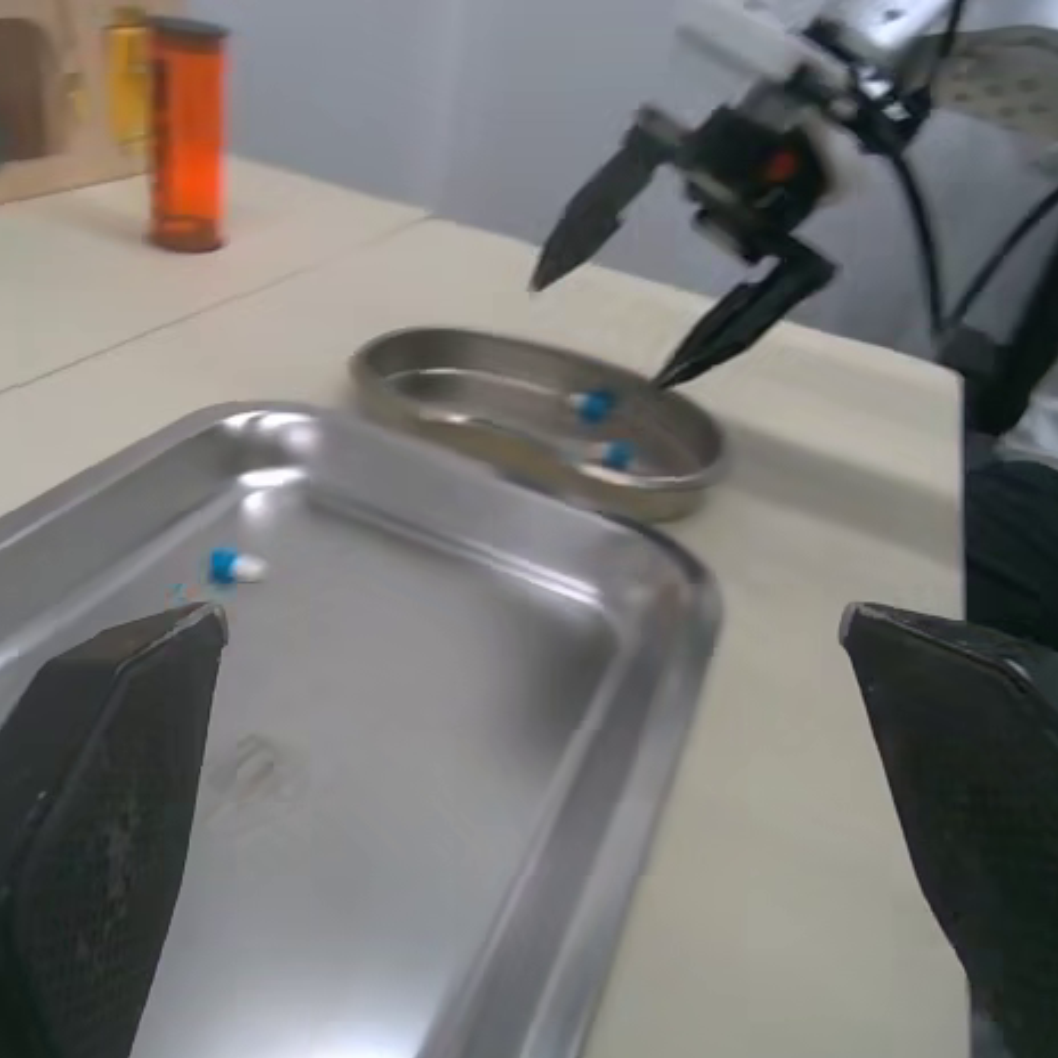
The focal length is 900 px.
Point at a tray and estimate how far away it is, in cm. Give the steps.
Position in the image: (489, 397)
Edges: (360, 352), (719, 477)
Span in the image = √((719 - 360)² + (477 - 352)²) = 380 px
Physical span ≈ 17.4 cm
Distance = focal length × physical span / span in the image = 900 × 17.4 / 380 = 41.2 cm
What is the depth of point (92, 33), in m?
0.56
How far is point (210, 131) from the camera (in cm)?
52.5
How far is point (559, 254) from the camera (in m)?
0.40
